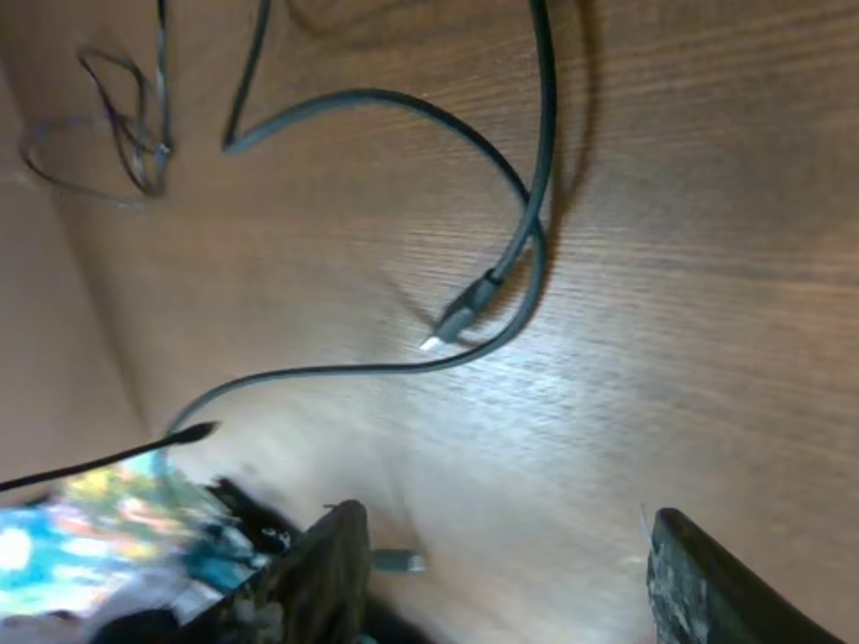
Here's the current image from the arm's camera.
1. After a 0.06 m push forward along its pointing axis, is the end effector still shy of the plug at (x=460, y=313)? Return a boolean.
True
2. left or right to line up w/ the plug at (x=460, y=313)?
I'm going with left.
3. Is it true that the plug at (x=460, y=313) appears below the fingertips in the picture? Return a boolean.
False.
